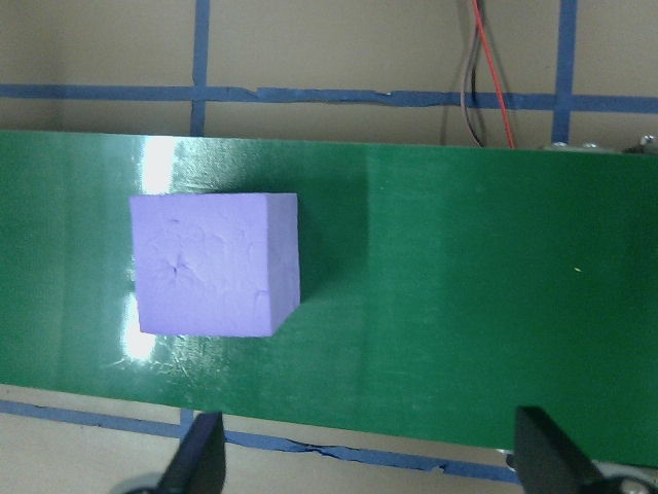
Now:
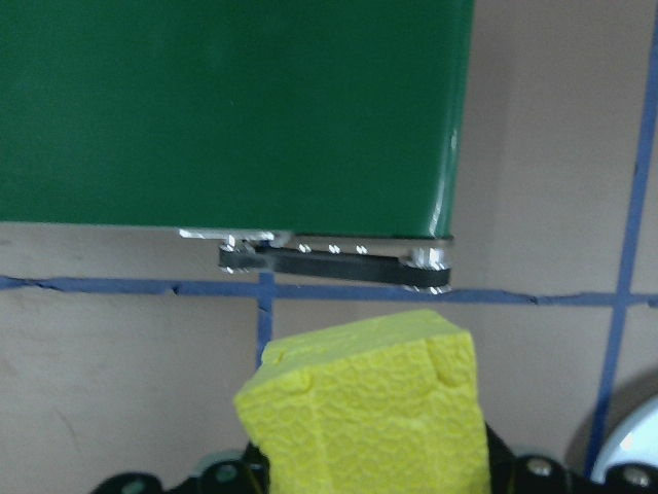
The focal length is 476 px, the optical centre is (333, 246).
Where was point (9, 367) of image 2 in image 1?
out of view
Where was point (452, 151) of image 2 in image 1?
out of view
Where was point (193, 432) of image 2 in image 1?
out of view
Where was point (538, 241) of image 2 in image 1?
out of view
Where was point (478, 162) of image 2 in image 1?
out of view
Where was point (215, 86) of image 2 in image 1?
[548, 323]
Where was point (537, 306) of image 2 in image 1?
out of view
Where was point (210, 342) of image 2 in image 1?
out of view
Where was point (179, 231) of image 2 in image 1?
[500, 448]
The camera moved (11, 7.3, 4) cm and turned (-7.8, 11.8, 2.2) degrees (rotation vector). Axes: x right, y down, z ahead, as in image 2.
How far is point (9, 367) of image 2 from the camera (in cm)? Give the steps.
Match in image 1: out of view, so can't triangulate
Depth by eye ≈ 30.5 cm
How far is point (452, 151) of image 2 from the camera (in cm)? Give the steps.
Match in image 1: out of view, so can't triangulate
Depth by eye ≈ 22.3 cm
